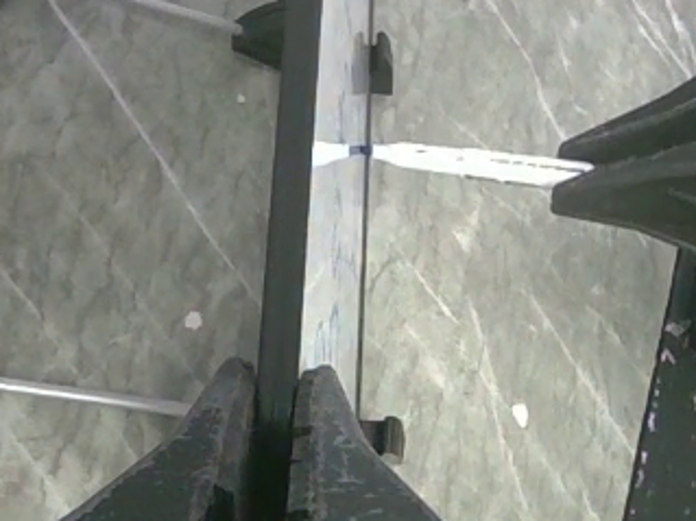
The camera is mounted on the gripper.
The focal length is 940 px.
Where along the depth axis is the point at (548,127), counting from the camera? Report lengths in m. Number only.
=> 0.491
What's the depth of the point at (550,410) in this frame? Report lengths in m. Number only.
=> 0.427
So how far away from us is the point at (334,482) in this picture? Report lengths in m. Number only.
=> 0.095
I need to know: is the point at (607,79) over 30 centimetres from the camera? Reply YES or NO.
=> YES
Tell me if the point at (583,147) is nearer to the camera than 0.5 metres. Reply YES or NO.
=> YES
